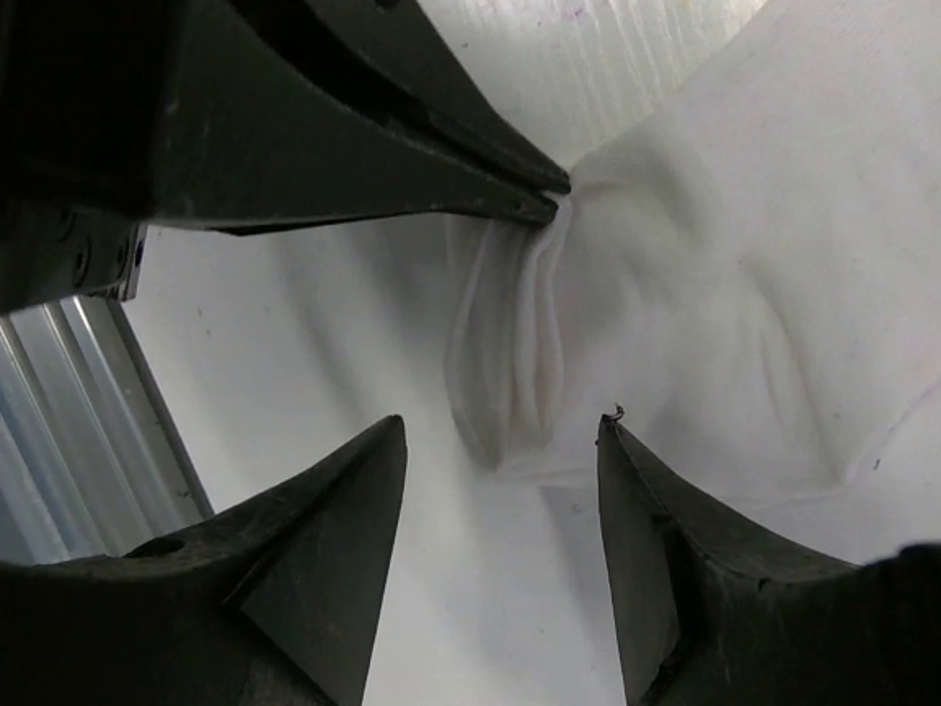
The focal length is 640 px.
Input: Which way, and how far, should the hand shift sideways to be centered on the white fabric sock at (773,264)? Tell me briefly.
Output: Close to 6.6 cm to the right.
Input: I need the approach-axis distance from the fingertips to the white fabric sock at (773,264). Tell me briefly.
Output: About 3.4 cm along the axis.
